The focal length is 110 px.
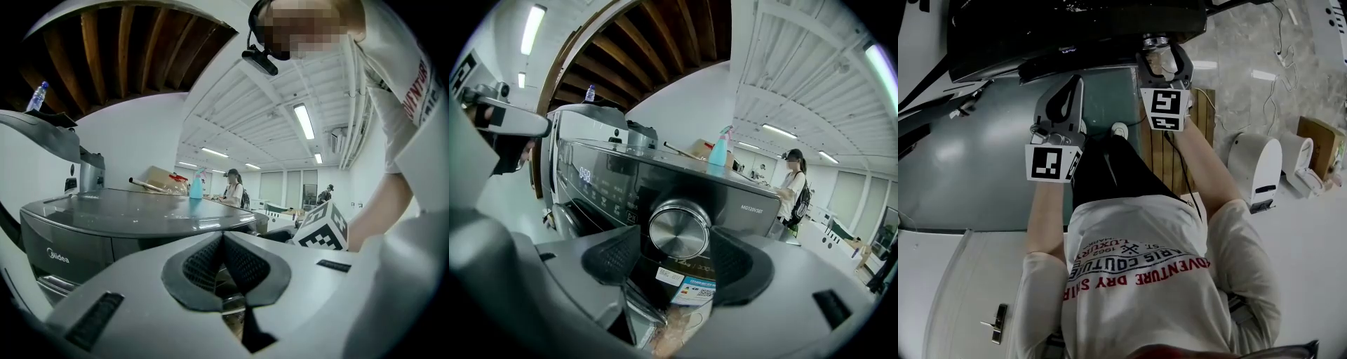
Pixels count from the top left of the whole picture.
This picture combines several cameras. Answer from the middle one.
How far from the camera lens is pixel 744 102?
211.9 cm

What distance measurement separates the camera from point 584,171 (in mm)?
154

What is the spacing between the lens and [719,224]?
10.4 centimetres

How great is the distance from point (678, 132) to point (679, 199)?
5.360 feet

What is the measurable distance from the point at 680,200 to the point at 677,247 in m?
0.05

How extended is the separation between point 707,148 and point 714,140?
33.35 inches

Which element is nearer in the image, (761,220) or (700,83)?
(761,220)

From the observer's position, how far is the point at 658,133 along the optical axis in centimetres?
164.9

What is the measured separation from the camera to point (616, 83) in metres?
1.07

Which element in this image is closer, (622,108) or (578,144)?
(578,144)

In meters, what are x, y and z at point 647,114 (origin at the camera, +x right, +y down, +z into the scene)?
(-0.436, -1.045, 1.609)

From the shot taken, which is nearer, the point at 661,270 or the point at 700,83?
the point at 661,270

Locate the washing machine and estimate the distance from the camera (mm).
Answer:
(761, 204), 91 mm

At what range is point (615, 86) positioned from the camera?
114.9cm

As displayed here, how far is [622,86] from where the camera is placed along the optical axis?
1.17 m

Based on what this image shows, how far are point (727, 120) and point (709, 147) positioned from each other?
1128 mm

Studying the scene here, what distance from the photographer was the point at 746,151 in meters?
5.45

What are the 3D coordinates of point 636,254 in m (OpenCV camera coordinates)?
(-0.033, 0.068, 0.078)
